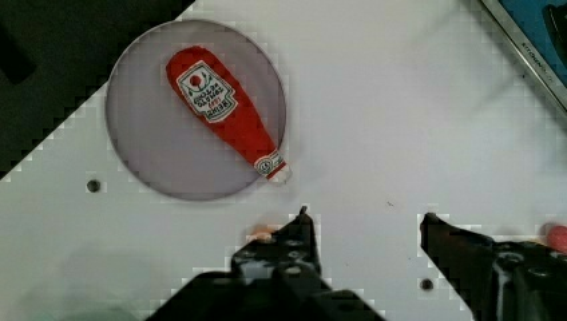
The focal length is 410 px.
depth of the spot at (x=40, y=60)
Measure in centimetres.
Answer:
approx. 123.6 cm
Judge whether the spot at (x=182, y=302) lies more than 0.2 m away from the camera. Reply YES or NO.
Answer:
NO
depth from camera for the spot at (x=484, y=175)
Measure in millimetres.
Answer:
approx. 584 mm
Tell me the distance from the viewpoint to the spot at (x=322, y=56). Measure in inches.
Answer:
approx. 22.5 in
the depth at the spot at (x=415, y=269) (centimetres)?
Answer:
approx. 57.9 cm
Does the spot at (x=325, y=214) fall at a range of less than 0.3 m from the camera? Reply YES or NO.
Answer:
NO
